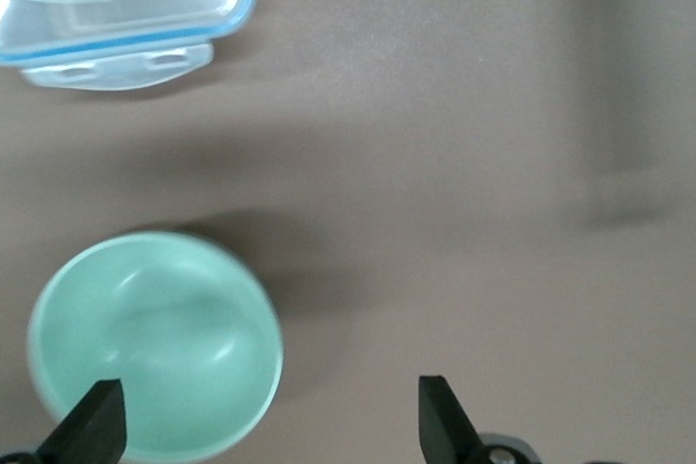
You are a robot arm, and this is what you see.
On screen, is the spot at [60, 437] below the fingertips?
yes
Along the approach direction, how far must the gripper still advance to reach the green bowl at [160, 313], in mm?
about 142 mm
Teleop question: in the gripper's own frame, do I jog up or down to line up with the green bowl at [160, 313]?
down
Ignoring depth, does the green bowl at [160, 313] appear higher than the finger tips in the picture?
yes
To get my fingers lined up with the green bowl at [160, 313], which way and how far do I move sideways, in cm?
7.7 cm to the left
